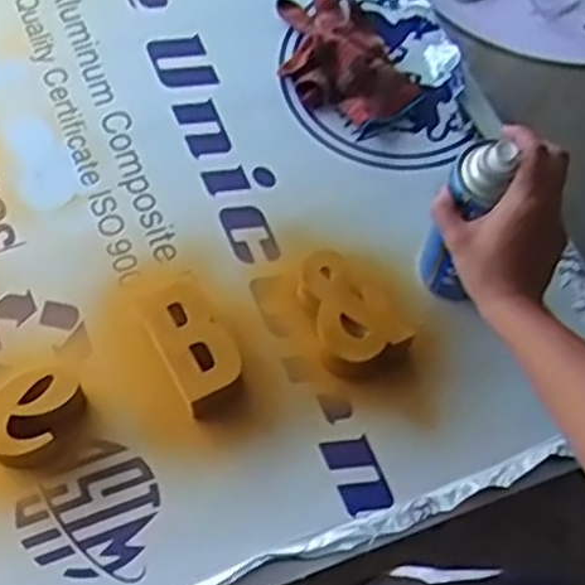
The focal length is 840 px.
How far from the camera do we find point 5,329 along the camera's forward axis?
0.78m

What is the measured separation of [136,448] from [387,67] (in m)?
0.48

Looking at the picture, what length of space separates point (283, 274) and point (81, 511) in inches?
10.96

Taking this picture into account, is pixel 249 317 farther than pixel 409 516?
Yes

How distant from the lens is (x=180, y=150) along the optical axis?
2.907 ft

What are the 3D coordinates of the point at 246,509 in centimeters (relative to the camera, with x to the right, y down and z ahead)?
(-4.0, 18.7, 70.4)

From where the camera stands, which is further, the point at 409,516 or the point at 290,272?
the point at 290,272

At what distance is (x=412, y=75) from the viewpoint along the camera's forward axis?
962 mm

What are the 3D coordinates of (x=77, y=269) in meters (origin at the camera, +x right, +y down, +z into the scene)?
(-0.208, -0.021, 0.809)

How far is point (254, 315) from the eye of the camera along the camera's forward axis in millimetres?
783

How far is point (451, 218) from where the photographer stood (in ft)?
2.22

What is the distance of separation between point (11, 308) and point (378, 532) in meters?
0.40

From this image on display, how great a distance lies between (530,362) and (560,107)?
49.0 cm

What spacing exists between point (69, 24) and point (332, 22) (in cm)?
29.3

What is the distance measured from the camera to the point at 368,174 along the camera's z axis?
89.7 cm

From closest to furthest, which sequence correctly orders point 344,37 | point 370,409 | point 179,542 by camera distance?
point 179,542 → point 370,409 → point 344,37

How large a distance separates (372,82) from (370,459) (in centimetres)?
40.8

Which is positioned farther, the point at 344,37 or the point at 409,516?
the point at 344,37

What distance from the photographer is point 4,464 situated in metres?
0.70

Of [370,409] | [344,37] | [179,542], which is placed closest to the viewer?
[179,542]

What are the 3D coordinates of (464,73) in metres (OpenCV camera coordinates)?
(0.182, -0.231, 0.939)

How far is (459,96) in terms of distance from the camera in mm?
937

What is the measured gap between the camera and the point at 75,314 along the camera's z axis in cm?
78.5
